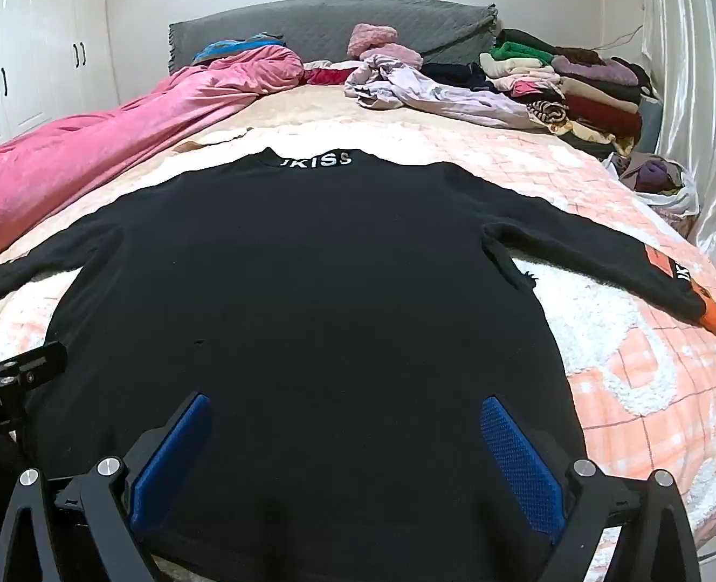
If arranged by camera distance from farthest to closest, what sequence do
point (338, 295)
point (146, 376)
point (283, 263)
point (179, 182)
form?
point (179, 182) → point (283, 263) → point (338, 295) → point (146, 376)

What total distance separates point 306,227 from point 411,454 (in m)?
0.22

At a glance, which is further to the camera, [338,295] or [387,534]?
[338,295]

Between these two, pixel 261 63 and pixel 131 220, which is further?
pixel 261 63

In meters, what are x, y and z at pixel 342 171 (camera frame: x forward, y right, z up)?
(0.398, -0.019, 0.151)

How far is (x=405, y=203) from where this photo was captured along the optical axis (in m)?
0.34

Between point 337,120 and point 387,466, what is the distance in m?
0.71

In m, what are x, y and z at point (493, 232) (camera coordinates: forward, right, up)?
(0.274, 0.120, 0.052)

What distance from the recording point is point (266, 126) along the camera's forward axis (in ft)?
2.38

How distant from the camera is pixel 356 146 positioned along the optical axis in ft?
1.72

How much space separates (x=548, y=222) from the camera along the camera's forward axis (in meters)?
0.32

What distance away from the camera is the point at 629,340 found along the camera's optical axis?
0.20 meters

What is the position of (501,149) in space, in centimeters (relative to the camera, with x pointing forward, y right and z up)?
(58.1, 29.1, 28.8)

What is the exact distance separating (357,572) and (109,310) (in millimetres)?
259

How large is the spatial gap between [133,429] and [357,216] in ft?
0.85

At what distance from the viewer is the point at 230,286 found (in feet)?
0.79

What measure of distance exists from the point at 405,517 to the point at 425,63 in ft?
6.72

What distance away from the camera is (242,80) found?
1.05 m

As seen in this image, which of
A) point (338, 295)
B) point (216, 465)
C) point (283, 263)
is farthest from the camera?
point (283, 263)

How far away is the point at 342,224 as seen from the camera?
0.30 m

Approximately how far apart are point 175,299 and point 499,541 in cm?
26.3

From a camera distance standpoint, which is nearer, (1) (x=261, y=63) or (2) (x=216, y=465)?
(2) (x=216, y=465)

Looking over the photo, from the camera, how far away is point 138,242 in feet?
0.95
